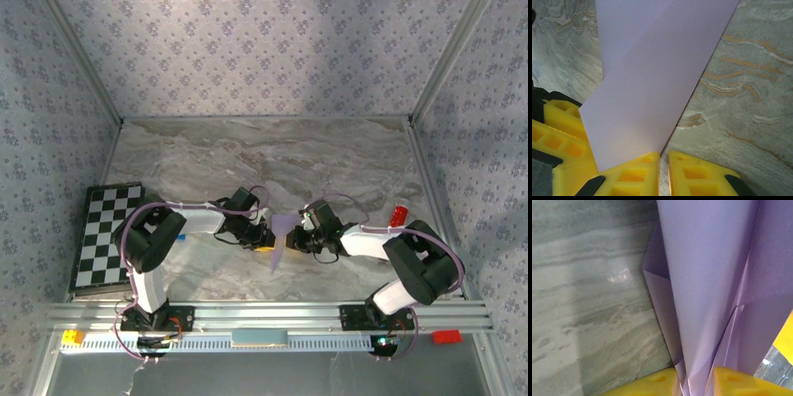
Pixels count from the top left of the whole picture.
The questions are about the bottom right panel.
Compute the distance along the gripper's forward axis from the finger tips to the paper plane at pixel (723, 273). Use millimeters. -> 9 mm
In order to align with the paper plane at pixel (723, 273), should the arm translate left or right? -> right
